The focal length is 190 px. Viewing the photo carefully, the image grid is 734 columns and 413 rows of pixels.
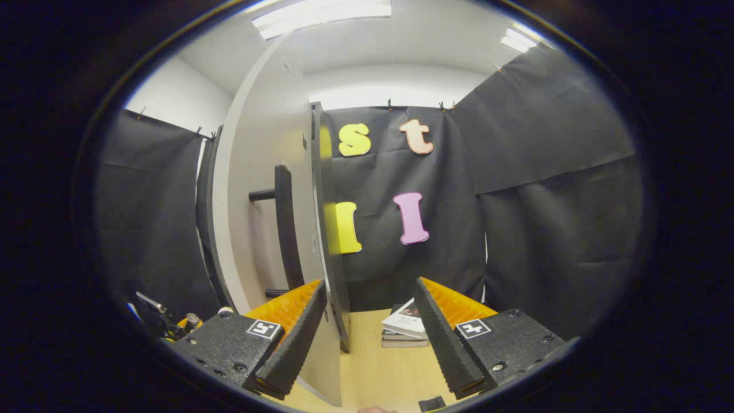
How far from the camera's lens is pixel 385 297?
2.772 feet

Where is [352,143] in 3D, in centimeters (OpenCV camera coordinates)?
(-9.2, -42.0, 94.6)

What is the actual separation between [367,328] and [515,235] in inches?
31.51

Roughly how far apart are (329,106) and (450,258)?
1294 millimetres

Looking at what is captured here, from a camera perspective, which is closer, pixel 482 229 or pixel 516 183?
pixel 516 183

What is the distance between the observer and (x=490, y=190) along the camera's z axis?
0.78m

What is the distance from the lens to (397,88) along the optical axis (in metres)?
1.02

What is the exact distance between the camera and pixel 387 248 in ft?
2.85

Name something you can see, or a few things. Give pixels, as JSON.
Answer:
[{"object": "cabinet door", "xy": [269, 189]}]

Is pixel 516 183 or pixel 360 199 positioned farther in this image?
pixel 360 199

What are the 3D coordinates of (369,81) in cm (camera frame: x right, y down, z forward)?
(-0.5, -110.8, 105.6)

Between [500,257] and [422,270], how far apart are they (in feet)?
1.42

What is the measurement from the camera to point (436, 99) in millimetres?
981

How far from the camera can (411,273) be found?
0.85 metres

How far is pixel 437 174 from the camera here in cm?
89.0

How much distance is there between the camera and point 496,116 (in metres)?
0.61

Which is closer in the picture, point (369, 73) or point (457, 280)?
point (457, 280)

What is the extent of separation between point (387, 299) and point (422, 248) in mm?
352
